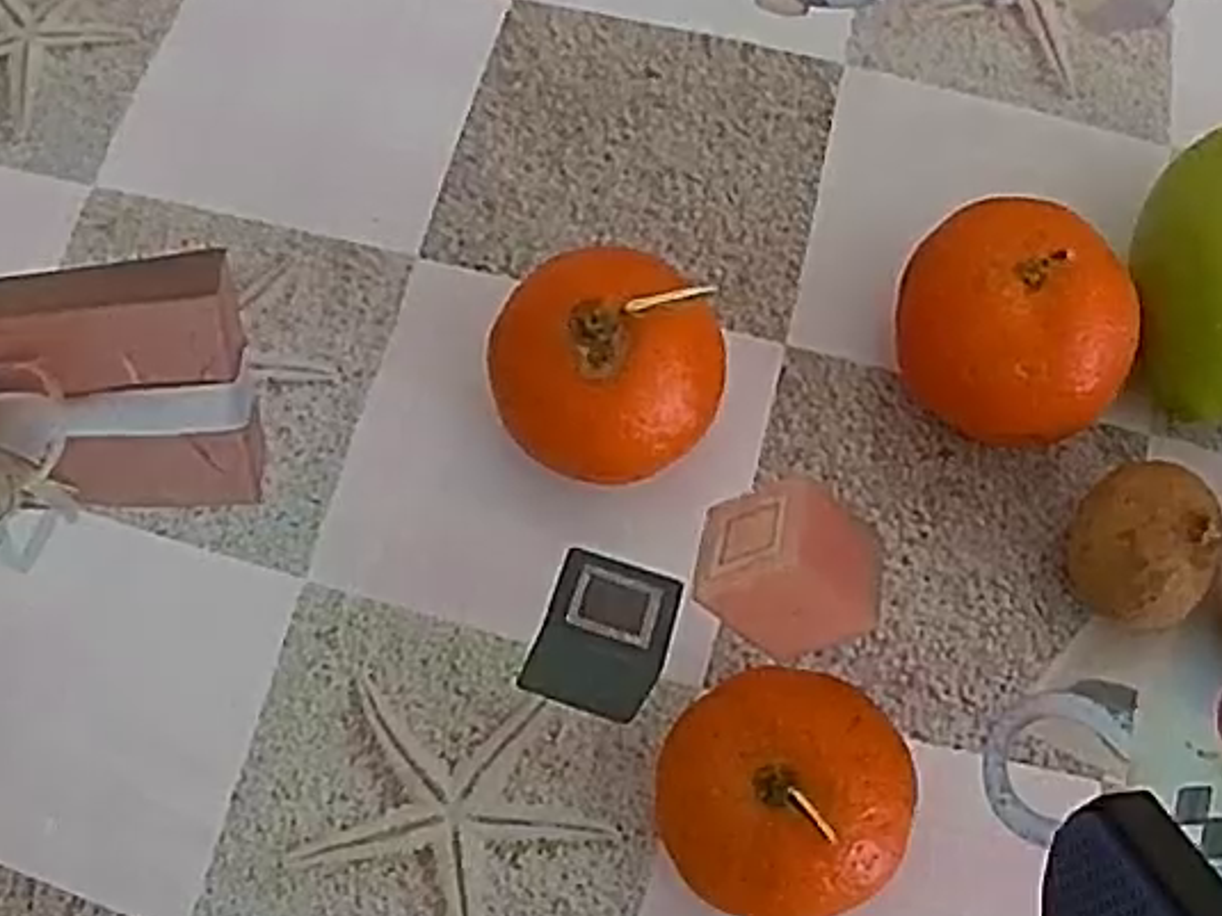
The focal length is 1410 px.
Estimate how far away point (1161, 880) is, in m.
0.09
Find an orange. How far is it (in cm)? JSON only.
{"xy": [1013, 316], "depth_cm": 20.0}
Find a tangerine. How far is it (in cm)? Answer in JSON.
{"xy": [608, 389], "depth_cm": 20.5}
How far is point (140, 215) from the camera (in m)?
0.26
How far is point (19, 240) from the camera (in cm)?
26.0
